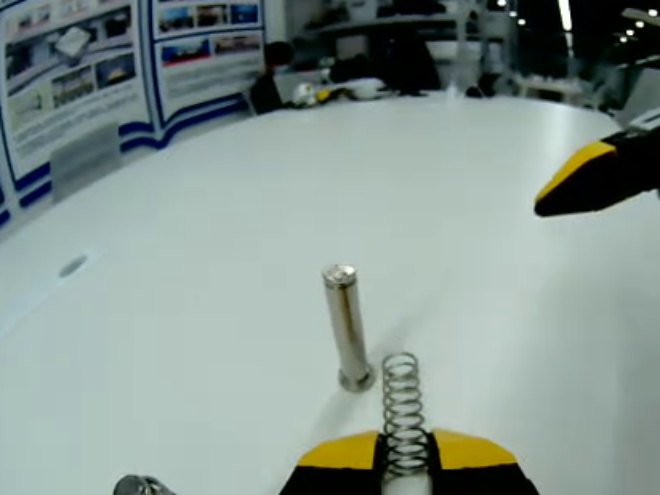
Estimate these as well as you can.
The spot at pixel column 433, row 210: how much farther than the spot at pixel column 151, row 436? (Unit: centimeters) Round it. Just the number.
16

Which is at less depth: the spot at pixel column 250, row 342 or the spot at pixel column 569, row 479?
spot at pixel column 569, row 479

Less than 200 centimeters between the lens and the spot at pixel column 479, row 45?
no

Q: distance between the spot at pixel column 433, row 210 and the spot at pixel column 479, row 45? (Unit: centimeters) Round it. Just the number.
331

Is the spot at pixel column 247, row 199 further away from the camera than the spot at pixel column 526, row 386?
yes

